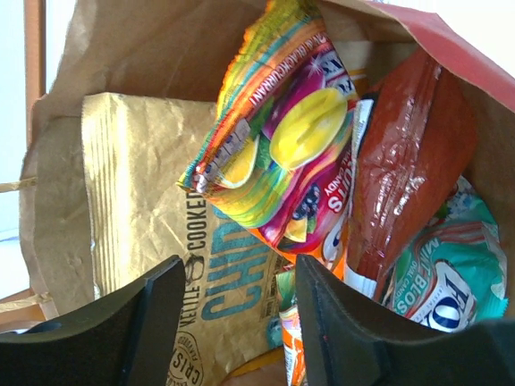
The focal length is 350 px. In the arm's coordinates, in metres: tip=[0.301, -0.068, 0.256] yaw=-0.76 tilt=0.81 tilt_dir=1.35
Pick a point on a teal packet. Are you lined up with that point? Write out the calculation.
Teal packet: at (446, 286)
Going straight down, the gripper lands at: (300, 228)
Error right in the picture: about 0.082 m
Error up in the picture: about -0.040 m
Picture right, in the arm's axes = (cos(yaw), sin(yaw)) = (cos(-0.76), sin(-0.76)) = (0.725, -0.689)
Picture up, in the arm's axes = (-sin(yaw), cos(yaw)) = (0.689, 0.725)
Move = error right * picture right + error up * picture up = 0.082 * (0.725, -0.689) + (-0.040) * (0.689, 0.725) = (0.032, -0.085) m
Target = tip + move = (0.301, -0.068) + (0.032, -0.085) = (0.333, -0.153) m
Length of the move = sqrt(0.032^2 + (-0.085)^2) = 0.091 m
Lined up (within 0.02 m)? 0.091 >= 0.02, so no
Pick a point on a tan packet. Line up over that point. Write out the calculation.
Tan packet: at (140, 140)
Going straight down, the gripper lands at: (300, 228)
Error right in the picture: about -0.073 m
Error up in the picture: about 0.052 m
Picture right, in the arm's axes = (cos(yaw), sin(yaw)) = (cos(-0.76), sin(-0.76)) = (0.725, -0.689)
Picture up, in the arm's axes = (-sin(yaw), cos(yaw)) = (0.689, 0.725)
Move = error right * picture right + error up * picture up = -0.073 * (0.725, -0.689) + 0.052 * (0.689, 0.725) = (-0.017, 0.088) m
Target = tip + move = (0.301, -0.068) + (-0.017, 0.088) = (0.284, 0.020) m
Length of the move = sqrt((-0.017)^2 + 0.088^2) = 0.090 m
Lined up before moving (within 0.02 m)? 0.090 >= 0.02, so no
